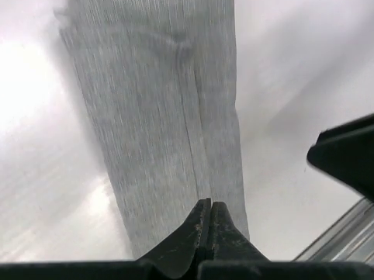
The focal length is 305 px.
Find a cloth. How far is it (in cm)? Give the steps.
Pixel: (160, 114)
Opposite edges: (91, 120), (235, 112)
Span in pixels = sqrt((235 - 91)**2 + (120 - 112)**2) = 144 px
True span ~ 10.0 cm
Distance from the camera = focal length * true span / span in pixels = 305 * 10.0 / 144 = 21.2 cm
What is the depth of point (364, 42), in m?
0.262
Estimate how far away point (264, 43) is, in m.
0.223
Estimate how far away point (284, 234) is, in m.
0.290
